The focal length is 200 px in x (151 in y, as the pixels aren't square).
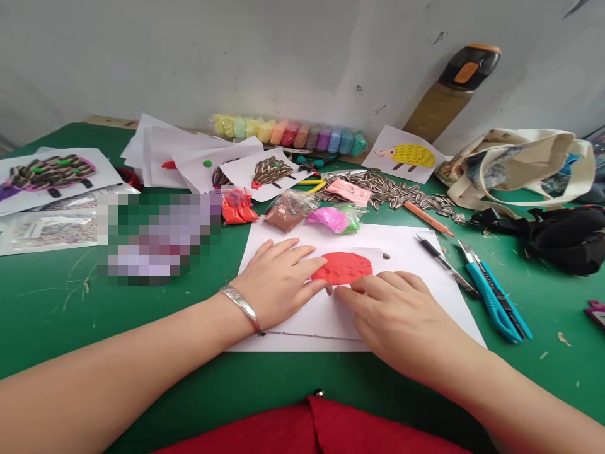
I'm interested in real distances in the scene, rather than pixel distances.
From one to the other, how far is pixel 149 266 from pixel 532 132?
64.0 cm

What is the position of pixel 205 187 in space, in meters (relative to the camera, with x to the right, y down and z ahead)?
(-0.157, -0.086, 0.324)

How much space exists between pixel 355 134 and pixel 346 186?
0.17 m

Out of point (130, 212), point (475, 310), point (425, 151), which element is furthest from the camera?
point (425, 151)

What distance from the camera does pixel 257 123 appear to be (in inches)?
15.34

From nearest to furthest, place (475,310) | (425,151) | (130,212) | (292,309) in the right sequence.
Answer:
1. (292,309)
2. (475,310)
3. (130,212)
4. (425,151)

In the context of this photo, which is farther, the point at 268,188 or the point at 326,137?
the point at 326,137

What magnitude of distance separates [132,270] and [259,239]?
0.511 feet

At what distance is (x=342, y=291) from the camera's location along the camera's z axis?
228 mm

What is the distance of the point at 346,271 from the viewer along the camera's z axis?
0.862 feet

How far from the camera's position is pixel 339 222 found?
0.932ft

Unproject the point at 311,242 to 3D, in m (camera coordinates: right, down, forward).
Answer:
(0.014, 0.030, 0.289)

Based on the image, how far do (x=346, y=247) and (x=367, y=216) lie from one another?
9.8cm

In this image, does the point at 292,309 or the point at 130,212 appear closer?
the point at 292,309

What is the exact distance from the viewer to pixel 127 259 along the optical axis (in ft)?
0.80

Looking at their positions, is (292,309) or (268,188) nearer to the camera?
(292,309)

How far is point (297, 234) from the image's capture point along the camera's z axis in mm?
295

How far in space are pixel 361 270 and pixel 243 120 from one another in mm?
421

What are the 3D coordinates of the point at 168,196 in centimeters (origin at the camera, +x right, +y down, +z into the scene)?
(-22.1, -6.7, 33.5)

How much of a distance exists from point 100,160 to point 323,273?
40.5 centimetres

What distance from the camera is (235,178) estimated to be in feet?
1.07

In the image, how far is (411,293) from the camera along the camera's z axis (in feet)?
0.60

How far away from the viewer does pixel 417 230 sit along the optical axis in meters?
0.33
